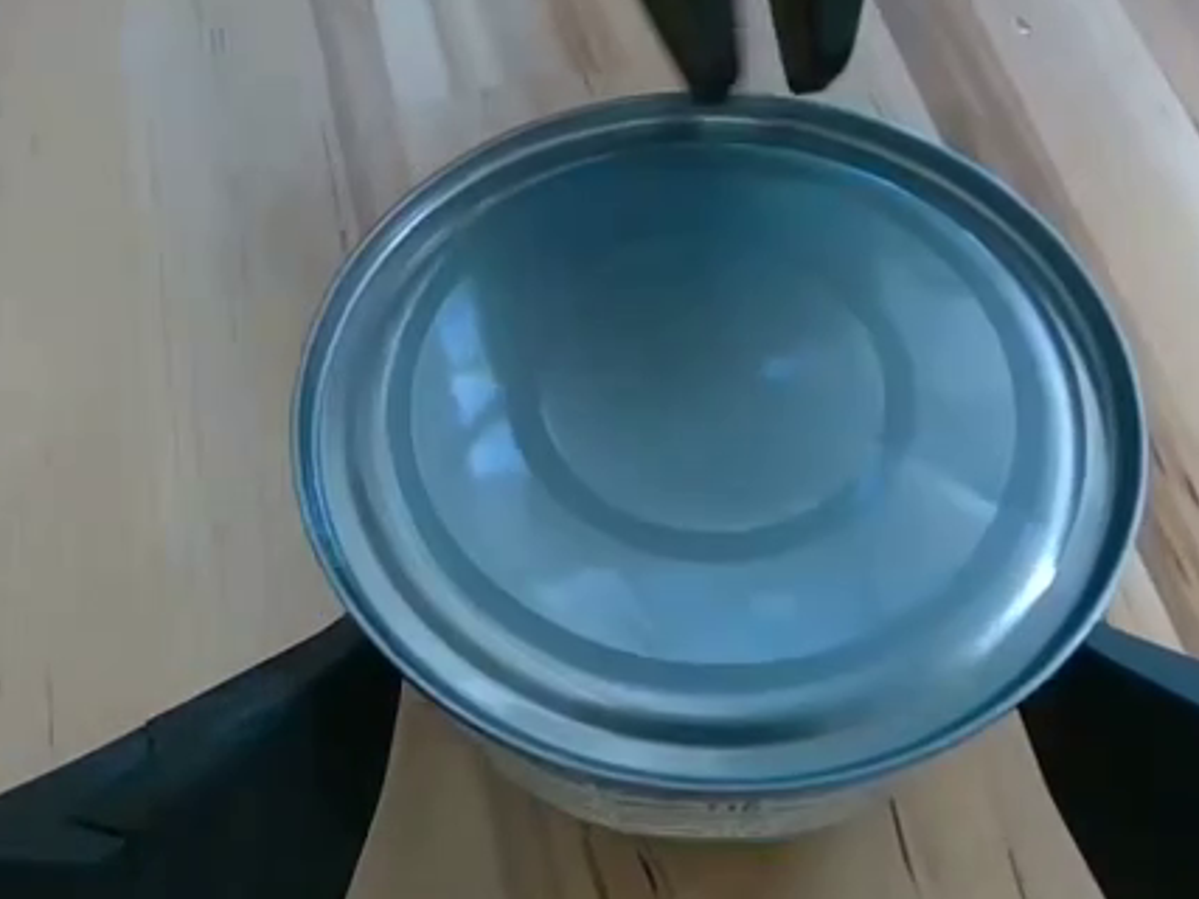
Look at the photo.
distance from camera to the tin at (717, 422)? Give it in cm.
9.2 cm

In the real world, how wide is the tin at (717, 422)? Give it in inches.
3.1 in

